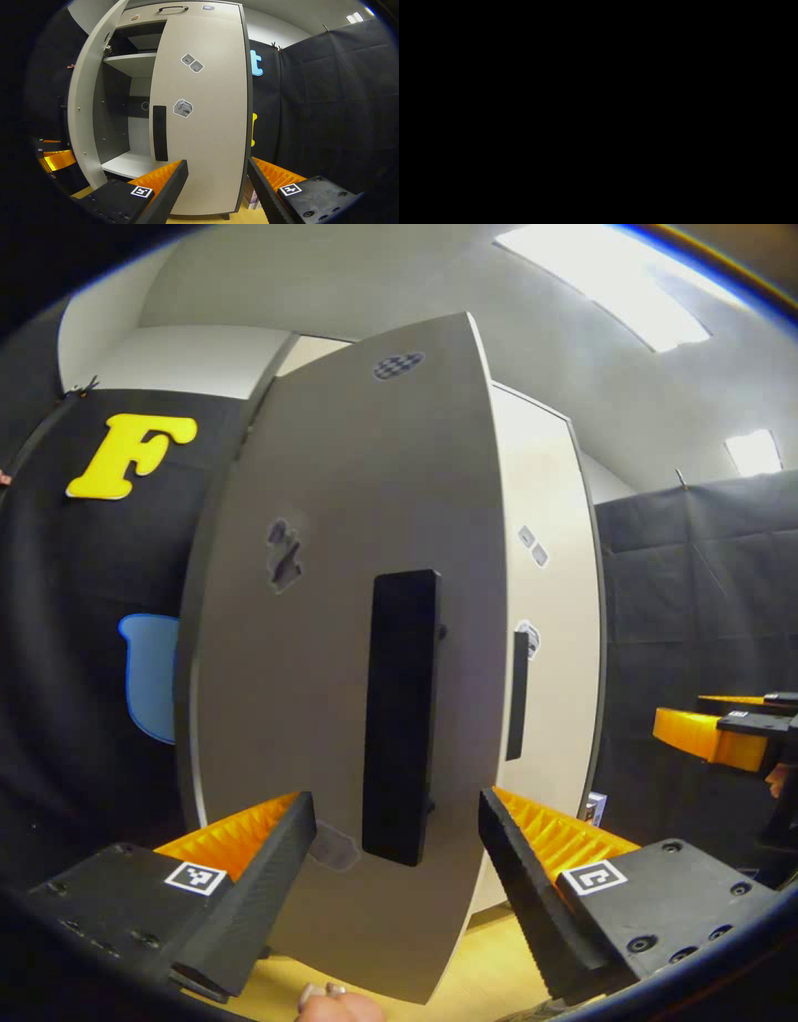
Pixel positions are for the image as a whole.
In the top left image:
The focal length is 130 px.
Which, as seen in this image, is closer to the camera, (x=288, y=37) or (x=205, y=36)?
(x=205, y=36)

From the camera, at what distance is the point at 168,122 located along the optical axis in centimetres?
29.6

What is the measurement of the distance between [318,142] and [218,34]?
1007 millimetres

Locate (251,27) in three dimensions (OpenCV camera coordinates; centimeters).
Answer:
(59.9, -115.0, 113.2)

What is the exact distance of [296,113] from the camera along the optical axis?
82.6cm

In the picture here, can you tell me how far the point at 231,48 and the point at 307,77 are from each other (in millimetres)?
870

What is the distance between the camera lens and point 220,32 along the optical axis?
0.307 metres

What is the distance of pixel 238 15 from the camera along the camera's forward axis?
31.8 cm

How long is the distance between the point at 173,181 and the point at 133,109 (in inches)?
22.44

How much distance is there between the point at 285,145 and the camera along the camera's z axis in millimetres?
896

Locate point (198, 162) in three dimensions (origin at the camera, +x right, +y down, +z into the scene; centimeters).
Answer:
(-0.6, 14.7, 30.3)

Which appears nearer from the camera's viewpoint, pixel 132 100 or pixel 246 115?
pixel 246 115

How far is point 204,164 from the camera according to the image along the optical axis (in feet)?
0.998

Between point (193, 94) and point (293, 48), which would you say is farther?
point (293, 48)

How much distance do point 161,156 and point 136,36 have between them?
0.553 m

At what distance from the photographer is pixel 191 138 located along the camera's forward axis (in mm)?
301

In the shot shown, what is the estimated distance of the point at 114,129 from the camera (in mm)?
458

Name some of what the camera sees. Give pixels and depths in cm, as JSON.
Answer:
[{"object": "cabinet floor", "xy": [127, 163], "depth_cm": 43.3}, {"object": "shelf", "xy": [132, 63], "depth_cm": 39.0}]
